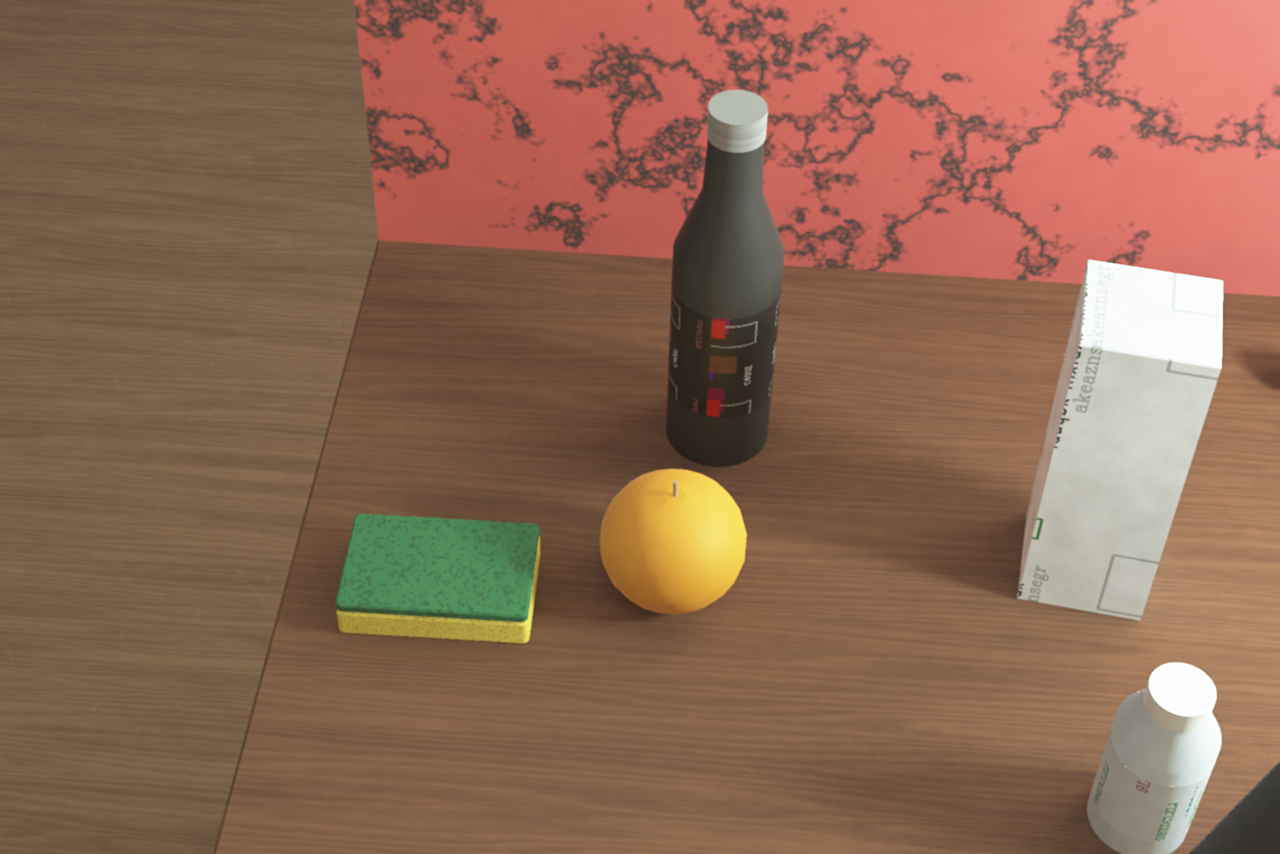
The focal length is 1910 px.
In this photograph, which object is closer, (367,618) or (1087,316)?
(1087,316)

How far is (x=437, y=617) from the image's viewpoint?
1001 millimetres

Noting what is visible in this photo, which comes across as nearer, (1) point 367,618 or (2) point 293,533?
(1) point 367,618

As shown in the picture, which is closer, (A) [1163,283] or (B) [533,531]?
(A) [1163,283]

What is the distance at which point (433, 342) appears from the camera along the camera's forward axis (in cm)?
117.6

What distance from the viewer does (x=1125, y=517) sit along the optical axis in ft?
3.209

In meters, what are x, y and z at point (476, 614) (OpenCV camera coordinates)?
(-0.085, 0.097, 0.995)

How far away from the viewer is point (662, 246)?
4.233ft

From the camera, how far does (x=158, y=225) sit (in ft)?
7.834

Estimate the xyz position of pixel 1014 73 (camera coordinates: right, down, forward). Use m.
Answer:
(0.229, -0.216, 1.172)

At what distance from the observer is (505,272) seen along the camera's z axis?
1.223 meters

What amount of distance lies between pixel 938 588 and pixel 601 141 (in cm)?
38.0

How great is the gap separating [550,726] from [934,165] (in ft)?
1.539

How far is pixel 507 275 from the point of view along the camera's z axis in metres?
1.221

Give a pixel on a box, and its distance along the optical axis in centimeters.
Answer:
[1120, 437], 94.1 centimeters

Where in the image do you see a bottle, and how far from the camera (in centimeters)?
[725,296], 101.3 centimeters

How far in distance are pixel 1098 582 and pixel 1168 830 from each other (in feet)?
0.501

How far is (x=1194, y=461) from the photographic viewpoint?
111.5 centimetres

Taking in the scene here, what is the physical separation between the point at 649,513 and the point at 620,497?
2.6 cm
